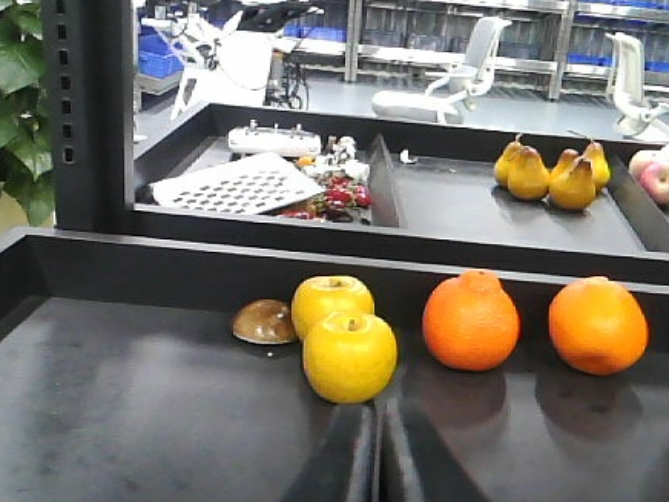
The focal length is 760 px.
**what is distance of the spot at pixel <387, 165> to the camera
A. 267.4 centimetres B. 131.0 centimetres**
B.

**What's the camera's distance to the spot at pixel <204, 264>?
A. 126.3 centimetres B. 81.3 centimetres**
B.

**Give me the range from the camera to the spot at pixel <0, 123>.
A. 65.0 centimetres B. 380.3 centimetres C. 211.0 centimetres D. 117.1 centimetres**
C.

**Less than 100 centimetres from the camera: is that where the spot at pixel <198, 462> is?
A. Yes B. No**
A.

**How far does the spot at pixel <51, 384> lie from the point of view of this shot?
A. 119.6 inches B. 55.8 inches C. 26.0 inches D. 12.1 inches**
C.

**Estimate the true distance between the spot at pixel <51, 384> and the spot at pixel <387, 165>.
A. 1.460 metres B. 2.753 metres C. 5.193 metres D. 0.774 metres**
D.

